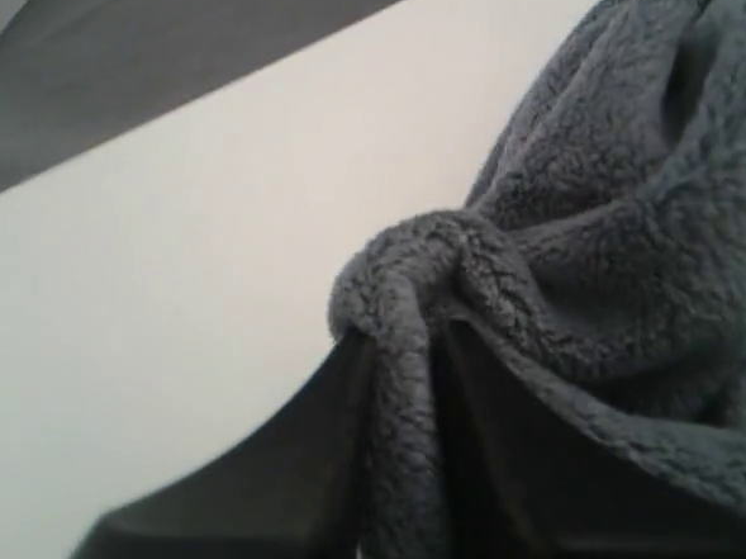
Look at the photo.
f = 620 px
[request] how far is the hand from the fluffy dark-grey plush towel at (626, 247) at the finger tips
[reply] Around 0.049 metres.
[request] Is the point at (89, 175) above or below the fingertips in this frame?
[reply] Above.
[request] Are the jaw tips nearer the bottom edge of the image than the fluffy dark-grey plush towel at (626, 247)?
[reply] Yes.
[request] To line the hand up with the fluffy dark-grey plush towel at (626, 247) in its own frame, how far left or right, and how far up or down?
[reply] Right 0.041 metres, up 0.026 metres.
